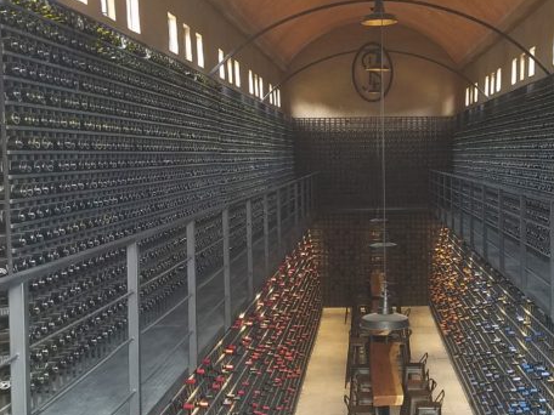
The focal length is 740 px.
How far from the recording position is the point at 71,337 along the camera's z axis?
16.2ft

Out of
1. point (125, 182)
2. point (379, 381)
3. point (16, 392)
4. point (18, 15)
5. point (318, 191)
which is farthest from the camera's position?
point (318, 191)

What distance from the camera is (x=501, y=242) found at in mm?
7333

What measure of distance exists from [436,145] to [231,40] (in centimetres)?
823

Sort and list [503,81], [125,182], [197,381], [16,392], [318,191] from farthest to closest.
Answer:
[318,191]
[503,81]
[125,182]
[197,381]
[16,392]

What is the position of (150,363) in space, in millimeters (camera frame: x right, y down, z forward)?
(-749, 943, 4718)

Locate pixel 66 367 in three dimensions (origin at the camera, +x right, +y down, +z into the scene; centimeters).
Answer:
(-125, 96, 479)

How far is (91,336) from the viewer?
5.19m

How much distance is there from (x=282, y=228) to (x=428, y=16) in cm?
823

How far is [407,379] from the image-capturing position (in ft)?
33.7

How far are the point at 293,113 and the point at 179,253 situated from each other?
1264cm

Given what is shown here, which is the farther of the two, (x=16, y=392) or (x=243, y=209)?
(x=243, y=209)

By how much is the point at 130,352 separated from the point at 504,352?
5630 millimetres

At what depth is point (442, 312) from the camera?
1435cm

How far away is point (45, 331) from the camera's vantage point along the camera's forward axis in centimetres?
462

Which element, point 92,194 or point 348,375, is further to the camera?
point 348,375

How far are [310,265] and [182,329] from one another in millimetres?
9046

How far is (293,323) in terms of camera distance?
11.3 meters

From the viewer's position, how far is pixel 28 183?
14.4 ft

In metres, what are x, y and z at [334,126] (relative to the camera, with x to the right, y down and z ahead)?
(1.54, -2.13, 19.41)

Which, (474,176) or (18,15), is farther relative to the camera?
(474,176)

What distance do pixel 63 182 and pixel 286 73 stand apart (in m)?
15.2

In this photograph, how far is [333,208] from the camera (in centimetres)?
1733
